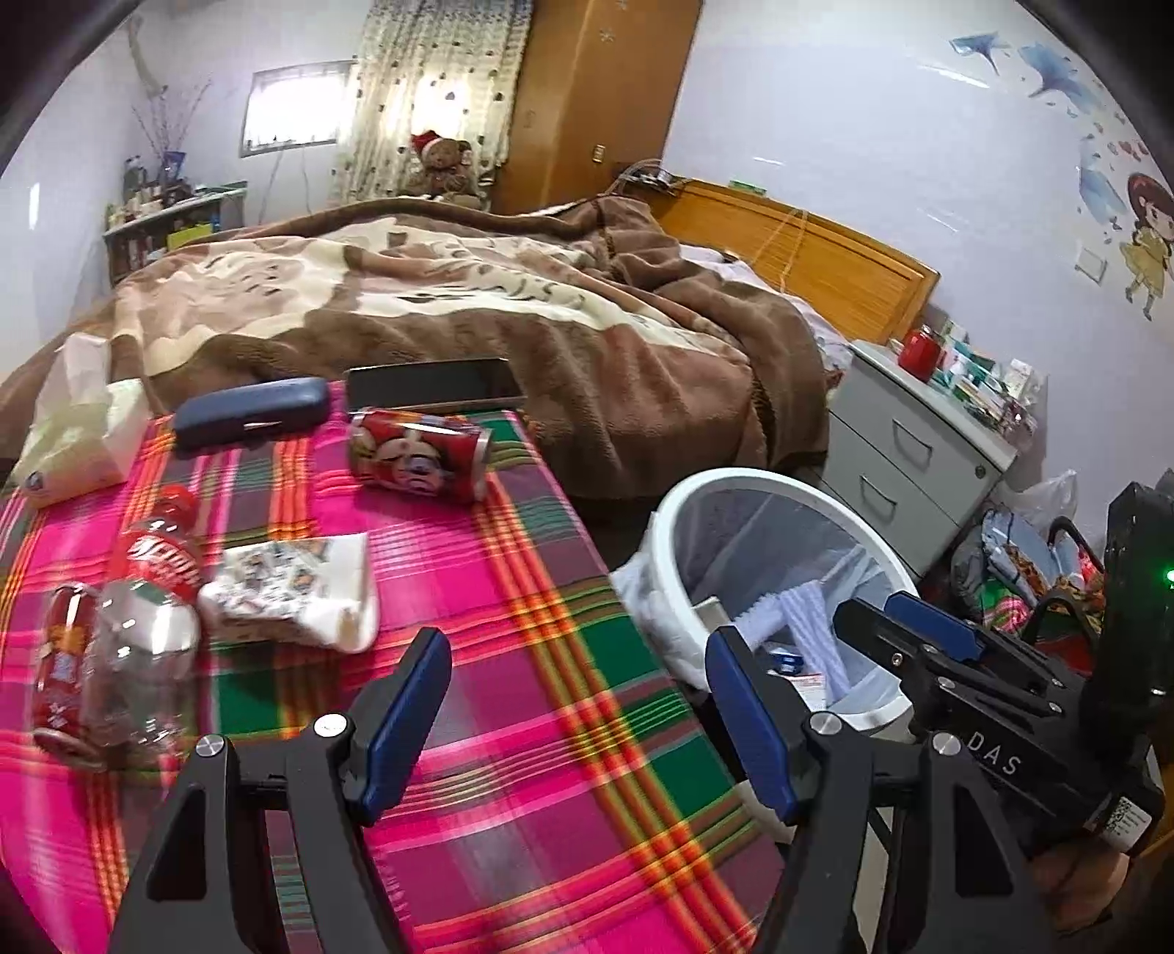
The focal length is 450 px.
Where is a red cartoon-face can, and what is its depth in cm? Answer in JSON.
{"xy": [409, 452], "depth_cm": 24.9}
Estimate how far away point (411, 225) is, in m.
1.12
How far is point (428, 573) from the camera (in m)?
0.24
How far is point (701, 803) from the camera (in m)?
0.17
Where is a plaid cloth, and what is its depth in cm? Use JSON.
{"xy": [569, 809], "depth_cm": 16.3}
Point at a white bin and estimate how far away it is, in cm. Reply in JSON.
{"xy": [735, 534], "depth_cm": 40.4}
